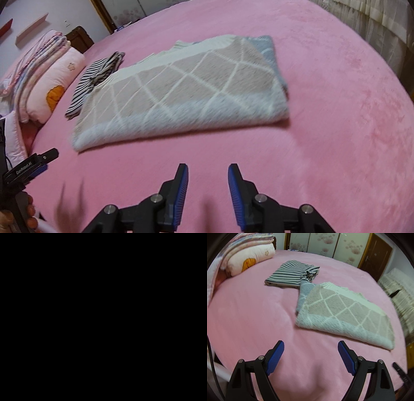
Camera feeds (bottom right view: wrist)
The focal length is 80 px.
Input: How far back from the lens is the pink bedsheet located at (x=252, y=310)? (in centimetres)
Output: That's 22.3 cm.
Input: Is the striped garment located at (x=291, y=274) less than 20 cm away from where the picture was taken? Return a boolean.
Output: false
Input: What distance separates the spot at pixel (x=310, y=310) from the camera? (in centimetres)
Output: The camera is 24.0 cm from the spot at pixel (x=310, y=310).
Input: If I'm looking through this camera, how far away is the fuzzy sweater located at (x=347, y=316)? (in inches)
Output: Approximately 9.5 in.
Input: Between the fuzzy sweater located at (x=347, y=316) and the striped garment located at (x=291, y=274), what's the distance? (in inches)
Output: About 12.8 in apart.
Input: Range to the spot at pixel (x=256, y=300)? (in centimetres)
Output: Roughly 25.5 cm.
